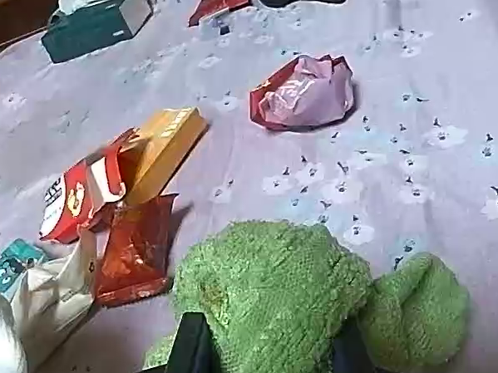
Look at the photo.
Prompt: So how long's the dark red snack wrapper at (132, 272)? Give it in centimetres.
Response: I make the dark red snack wrapper at (132, 272) about 5.9 centimetres.

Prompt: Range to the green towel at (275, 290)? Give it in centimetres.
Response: 11.7 centimetres from the camera.

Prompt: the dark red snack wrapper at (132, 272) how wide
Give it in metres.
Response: About 0.038 metres.

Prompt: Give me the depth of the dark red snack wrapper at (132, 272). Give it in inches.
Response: Estimated at 11.2 inches.

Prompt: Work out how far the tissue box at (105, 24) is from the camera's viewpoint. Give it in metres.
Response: About 0.651 metres.

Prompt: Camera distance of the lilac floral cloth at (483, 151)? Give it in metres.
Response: It's roughly 0.288 metres from the lens.

